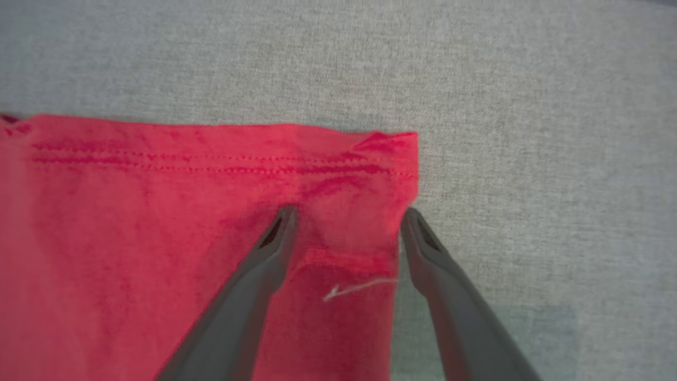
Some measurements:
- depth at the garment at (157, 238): 4.0 in
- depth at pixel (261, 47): 4.0 in
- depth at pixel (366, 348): 3.8 in
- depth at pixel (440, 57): 3.9 in
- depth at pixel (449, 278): 2.7 in
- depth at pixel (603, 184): 3.7 in
